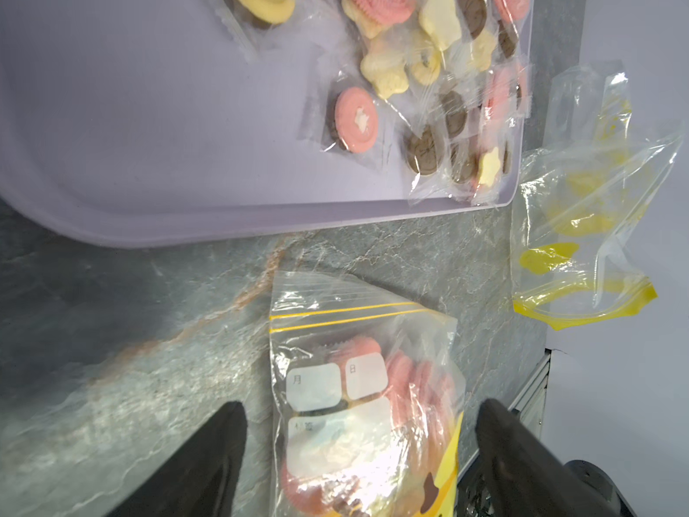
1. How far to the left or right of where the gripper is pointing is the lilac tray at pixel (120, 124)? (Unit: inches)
3.0 inches left.
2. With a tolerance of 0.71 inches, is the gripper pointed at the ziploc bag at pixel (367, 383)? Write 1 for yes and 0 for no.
0
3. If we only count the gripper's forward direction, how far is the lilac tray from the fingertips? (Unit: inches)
About 1.6 inches.
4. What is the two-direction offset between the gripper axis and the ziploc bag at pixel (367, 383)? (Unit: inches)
0.3 inches right, then 1.7 inches down.
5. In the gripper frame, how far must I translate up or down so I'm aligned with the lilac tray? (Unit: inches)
3.1 inches up.
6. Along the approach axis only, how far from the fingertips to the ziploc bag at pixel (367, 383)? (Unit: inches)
About 1.9 inches.
